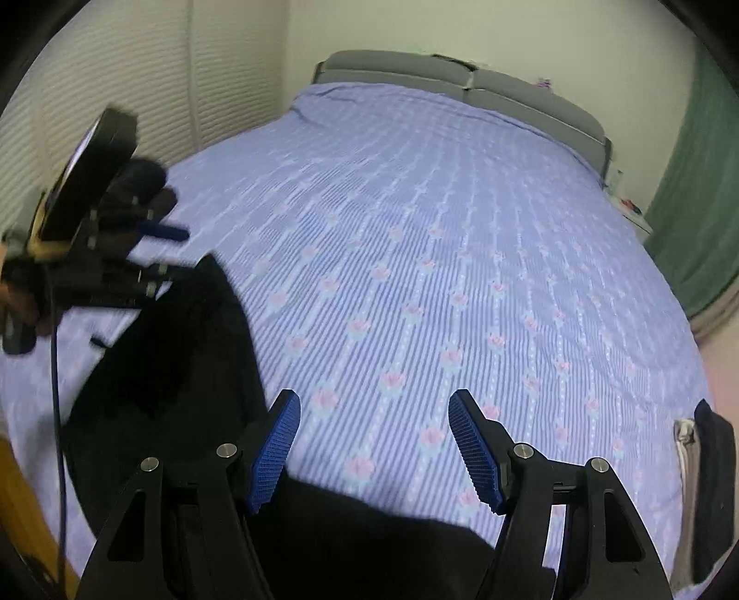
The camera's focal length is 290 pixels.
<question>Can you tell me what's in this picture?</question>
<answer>A bedroom seen from above a gripper, with a large bed covered in a striped, flowery sheet, dark fabric lying on it, and another hand-held gripper device at the left.</answer>
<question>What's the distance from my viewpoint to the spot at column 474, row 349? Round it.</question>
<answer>~30 centimetres.</answer>
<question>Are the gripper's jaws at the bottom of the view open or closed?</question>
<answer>The gripper is open.</answer>
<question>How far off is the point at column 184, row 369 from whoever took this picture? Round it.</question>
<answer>~22 centimetres.</answer>
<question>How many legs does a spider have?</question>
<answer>Eight legs.</answer>
